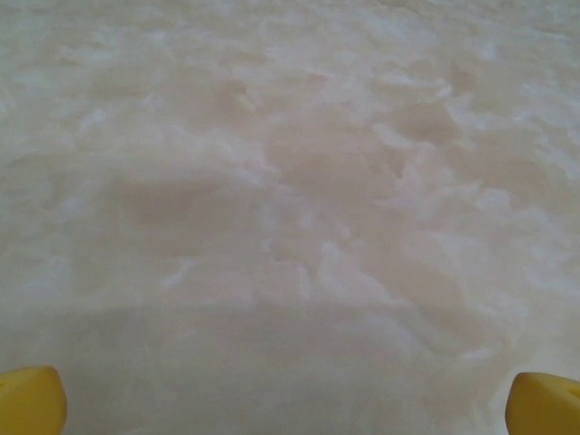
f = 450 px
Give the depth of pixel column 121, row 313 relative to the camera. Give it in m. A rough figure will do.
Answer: around 0.16 metres
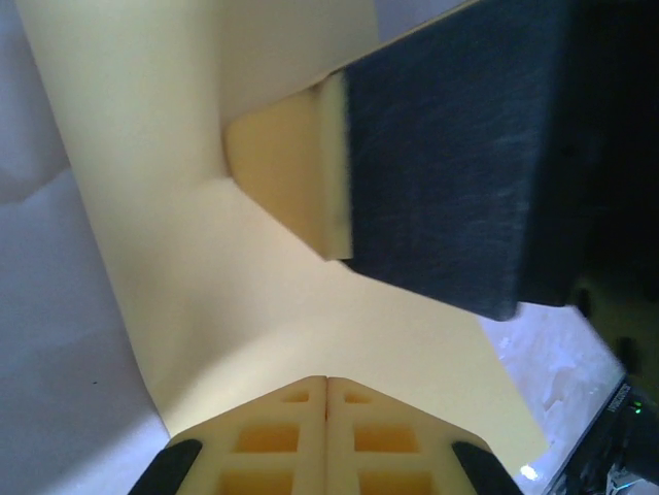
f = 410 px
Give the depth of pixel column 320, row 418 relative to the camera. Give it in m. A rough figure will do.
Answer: around 0.07 metres
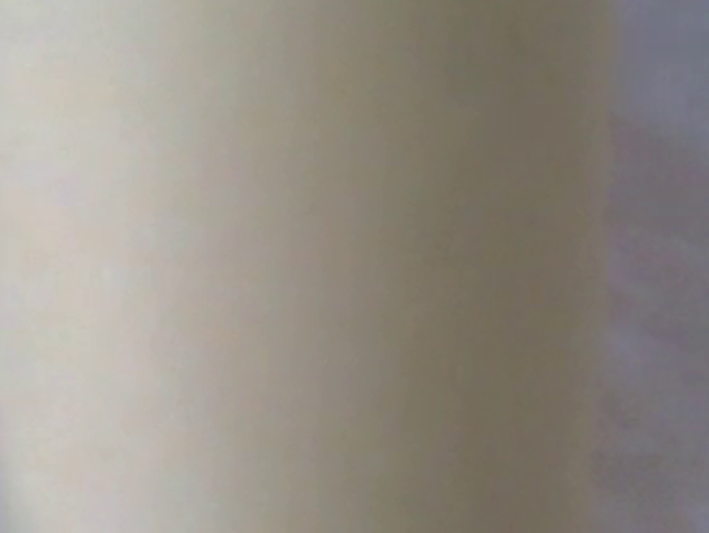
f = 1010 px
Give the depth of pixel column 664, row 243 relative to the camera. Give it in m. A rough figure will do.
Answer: around 0.14 metres
